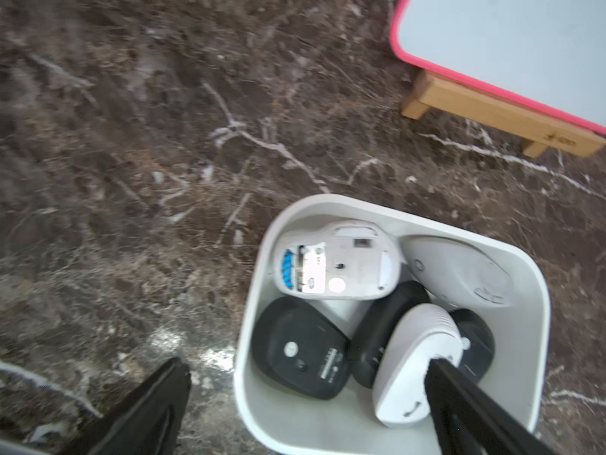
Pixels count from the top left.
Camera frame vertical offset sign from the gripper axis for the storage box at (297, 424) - down
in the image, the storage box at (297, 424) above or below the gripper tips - below
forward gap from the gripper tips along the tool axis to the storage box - 4 centimetres
